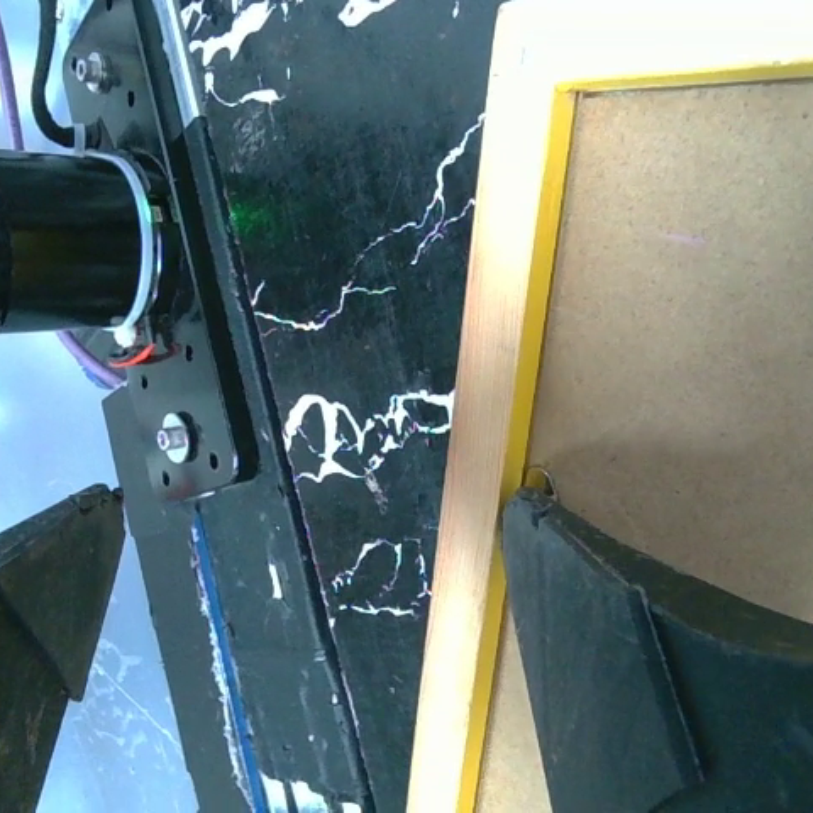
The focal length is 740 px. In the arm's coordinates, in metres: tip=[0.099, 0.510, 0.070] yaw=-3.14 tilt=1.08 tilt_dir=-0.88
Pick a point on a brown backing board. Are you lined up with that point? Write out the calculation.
Brown backing board: at (800, 402)
Spot straight below the gripper: (443, 473)
Error right in the picture ≈ 0.077 m
Error up in the picture ≈ 0.023 m
Picture right, in the arm's axes = (cos(yaw), sin(yaw)) = (cos(-3.14), sin(-3.14)) = (-1.000, -0.002)
Picture up, in the arm's axes = (-sin(yaw), cos(yaw)) = (0.002, -1.000)
Move = error right × picture right + error up × picture up = 0.077 × (-1.000, -0.002) + 0.023 × (0.002, -1.000) = (-0.077, -0.023) m
New position = tip + move = (0.099, 0.510) + (-0.077, -0.023) = (0.022, 0.487) m
Length of the move = √((-0.077)² + (-0.023)²) = 0.080 m
Lined up (within 0.02 m)? 0.080 ≥ 0.02, so no
